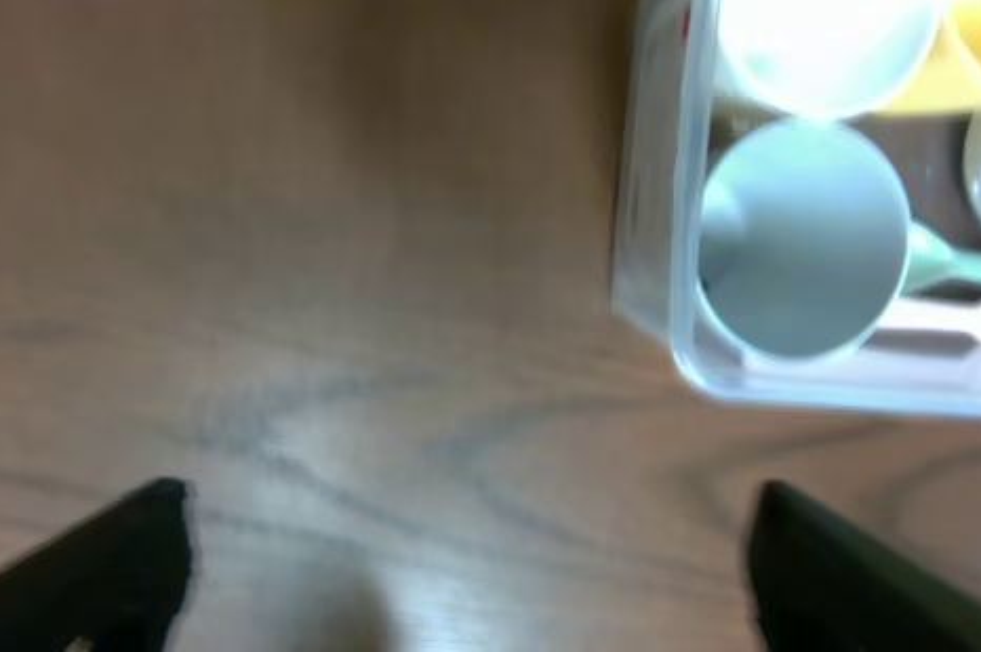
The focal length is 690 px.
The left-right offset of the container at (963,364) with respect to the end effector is two hundred thirty-eight millimetres to the right.
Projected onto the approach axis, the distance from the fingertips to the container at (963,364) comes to one hundred ninety-eight millimetres.
